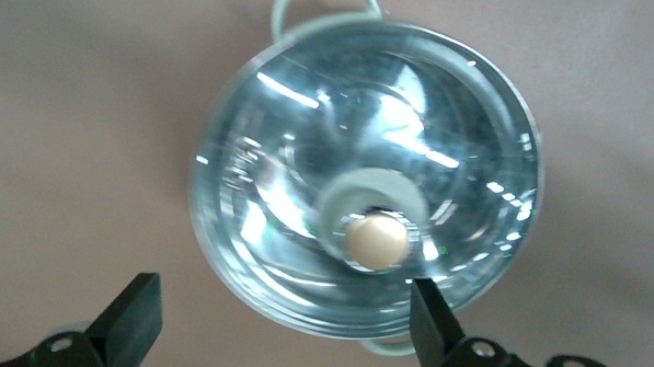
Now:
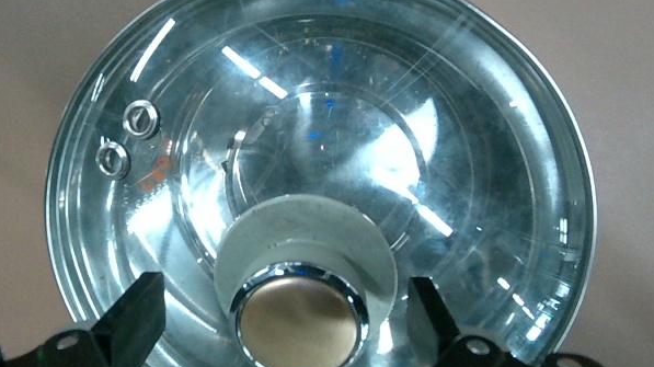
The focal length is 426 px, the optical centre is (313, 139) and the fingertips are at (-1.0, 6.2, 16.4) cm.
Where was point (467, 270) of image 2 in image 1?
[469, 187]
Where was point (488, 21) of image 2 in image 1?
[428, 32]
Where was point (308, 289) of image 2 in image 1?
[376, 222]
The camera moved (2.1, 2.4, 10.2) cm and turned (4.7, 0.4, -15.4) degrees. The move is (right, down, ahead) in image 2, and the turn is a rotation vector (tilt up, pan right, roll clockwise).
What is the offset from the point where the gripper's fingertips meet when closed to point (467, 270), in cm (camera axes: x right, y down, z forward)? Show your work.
Match in image 1: (469, 187)
Lens distortion: small
Without the rotation = (469, 187) rotated by (-4.7, -0.4, 15.4) degrees = (445, 262)
Disparity in x = 445 - 467 = -22 px
Pixels from centre = 445 - 313 = 132 px
Depth = (focal length * move right - pixels from centre * move ahead) / disparity = (426 * 2.1 - 132 * 10.2) / (-22) = (894.6 - 1346.4) / (-22) = -451.8 / (-22) = 20.5 cm
Right of the camera = (x - centre x) * depth / focal length = (467 - 313) * 20.5 / 426 = 7.4 cm
Down from the camera = (y - centre y) * depth / focal length = (270 - 139) * 20.5 / 426 = 6.3 cm
Offset = (right, down, depth) - fingertips = (7.4, 6.3, 20.5) - (-1.0, 6.2, 16.4) = (8.4, 0.1, 4.1) cm
Between the fingers? no
